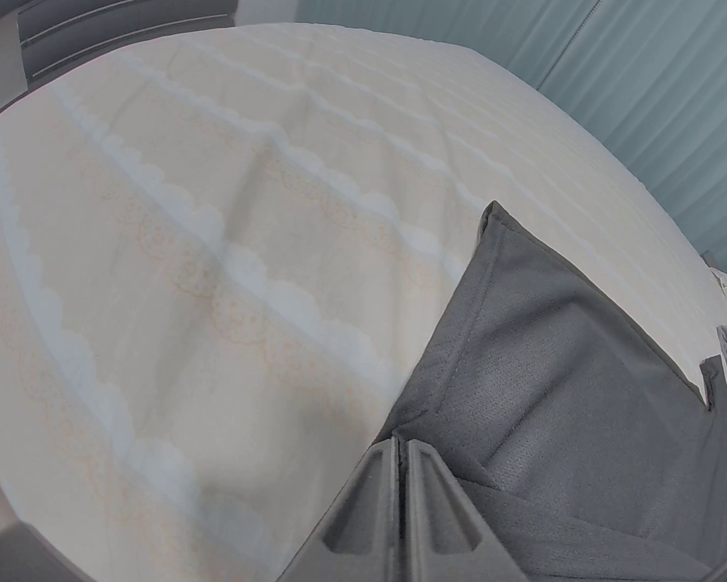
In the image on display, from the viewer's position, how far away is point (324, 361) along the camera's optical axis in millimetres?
106

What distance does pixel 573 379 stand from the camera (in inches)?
4.97

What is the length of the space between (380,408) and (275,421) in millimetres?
40

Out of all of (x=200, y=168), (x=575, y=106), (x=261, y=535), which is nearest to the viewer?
(x=261, y=535)

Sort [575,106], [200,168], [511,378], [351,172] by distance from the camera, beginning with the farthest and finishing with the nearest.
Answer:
[575,106] → [351,172] → [200,168] → [511,378]

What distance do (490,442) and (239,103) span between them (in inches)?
10.88

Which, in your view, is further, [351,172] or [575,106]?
[575,106]

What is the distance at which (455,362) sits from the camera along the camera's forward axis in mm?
115

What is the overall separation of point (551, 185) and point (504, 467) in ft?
1.02

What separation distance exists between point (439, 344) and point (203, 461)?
104 mm

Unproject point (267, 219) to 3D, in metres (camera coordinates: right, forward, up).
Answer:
(-0.048, 0.134, 0.036)

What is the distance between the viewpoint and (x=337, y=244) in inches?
5.40

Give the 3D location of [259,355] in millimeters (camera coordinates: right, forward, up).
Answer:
(-40, 101, -24)

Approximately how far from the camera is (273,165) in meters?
0.15

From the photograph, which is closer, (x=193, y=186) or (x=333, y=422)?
(x=333, y=422)

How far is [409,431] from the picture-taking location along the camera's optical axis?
9.7cm

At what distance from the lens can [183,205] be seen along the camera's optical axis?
124 mm

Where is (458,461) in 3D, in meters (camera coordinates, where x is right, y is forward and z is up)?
(0.035, 0.091, -0.066)

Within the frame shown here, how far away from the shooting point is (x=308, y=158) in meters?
0.17

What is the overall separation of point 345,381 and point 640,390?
0.716ft

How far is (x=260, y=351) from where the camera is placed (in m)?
0.10

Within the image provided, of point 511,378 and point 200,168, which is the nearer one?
point 511,378

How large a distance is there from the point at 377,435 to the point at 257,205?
4.75 inches
